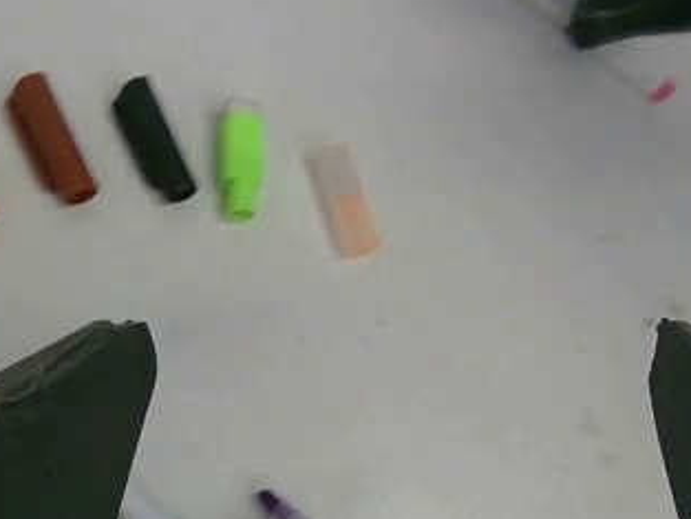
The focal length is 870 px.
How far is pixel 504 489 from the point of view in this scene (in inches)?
10.83

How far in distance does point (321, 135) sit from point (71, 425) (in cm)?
20.0

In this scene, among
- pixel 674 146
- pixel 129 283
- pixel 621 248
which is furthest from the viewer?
pixel 674 146

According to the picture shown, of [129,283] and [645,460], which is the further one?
[645,460]

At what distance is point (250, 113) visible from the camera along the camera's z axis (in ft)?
0.939

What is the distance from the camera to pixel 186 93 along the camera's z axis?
0.295 meters

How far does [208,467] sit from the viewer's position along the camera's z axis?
247mm

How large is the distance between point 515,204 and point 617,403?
8.1 centimetres

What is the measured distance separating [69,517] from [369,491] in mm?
150

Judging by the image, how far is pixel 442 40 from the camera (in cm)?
34.6

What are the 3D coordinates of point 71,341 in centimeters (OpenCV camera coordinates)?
(-4.1, 1.2, 13.3)

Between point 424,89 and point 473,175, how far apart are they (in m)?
0.039

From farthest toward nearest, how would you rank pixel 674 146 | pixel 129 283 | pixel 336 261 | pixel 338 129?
pixel 674 146 → pixel 338 129 → pixel 336 261 → pixel 129 283

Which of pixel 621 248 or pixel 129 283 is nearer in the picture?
pixel 129 283

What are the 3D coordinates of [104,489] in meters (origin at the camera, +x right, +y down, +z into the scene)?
(-0.036, 0.035, 0.134)

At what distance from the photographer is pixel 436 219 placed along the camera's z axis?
30.9cm

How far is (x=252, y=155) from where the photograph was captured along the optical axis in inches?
11.05

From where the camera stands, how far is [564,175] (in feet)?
1.112

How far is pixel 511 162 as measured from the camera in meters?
0.332

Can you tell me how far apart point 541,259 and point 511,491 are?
88 mm

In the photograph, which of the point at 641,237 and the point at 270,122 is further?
the point at 641,237

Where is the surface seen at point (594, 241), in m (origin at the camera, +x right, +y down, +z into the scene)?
(0.097, -0.007, 0.330)

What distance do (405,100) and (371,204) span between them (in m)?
0.049
